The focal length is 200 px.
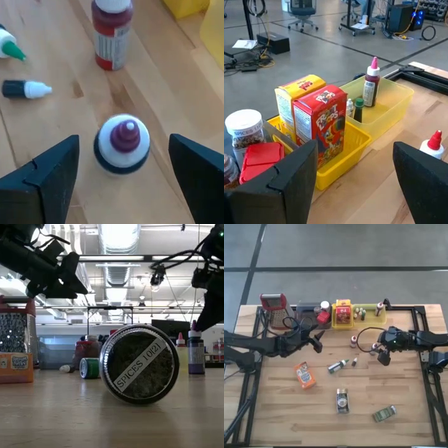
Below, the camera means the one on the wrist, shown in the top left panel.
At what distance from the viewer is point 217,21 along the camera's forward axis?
20.6 centimetres

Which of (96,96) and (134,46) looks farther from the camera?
(134,46)

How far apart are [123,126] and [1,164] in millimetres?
152

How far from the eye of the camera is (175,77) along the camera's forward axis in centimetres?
22.6

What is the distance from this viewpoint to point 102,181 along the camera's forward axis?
188 mm

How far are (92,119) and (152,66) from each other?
9.2 cm

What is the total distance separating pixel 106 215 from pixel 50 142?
0.277 ft

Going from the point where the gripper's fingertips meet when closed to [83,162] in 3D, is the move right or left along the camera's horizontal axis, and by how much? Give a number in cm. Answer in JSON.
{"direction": "left", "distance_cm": 3.7}

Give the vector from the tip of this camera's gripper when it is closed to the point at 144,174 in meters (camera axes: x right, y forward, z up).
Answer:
(0.022, 0.082, -0.041)

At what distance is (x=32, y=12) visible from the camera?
250 mm

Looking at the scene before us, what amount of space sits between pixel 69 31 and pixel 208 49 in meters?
0.167

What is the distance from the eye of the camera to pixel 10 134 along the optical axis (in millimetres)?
199

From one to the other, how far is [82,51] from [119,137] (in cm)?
16.2

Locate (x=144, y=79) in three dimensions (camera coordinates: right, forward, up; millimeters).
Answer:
(36, 224, 36)

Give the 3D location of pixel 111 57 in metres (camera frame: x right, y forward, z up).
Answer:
(0.000, 0.202, 0.055)

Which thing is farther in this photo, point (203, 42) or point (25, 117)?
point (203, 42)

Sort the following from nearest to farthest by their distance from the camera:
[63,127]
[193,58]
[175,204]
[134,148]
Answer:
[134,148]
[175,204]
[63,127]
[193,58]

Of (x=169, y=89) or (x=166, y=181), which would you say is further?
(x=169, y=89)

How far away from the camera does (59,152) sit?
0.081 metres

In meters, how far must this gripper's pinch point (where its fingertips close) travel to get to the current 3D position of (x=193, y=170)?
0.036

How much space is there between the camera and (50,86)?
218mm

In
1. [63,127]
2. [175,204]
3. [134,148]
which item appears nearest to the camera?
[134,148]

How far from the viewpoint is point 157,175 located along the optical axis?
0.628 ft

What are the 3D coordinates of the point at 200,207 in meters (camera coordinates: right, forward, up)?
(0.035, 0.080, -0.038)

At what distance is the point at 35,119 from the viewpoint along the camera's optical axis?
205 mm

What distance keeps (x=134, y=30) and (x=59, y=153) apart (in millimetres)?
208

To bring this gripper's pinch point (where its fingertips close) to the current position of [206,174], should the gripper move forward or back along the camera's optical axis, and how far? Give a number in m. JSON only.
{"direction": "back", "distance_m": 0.034}
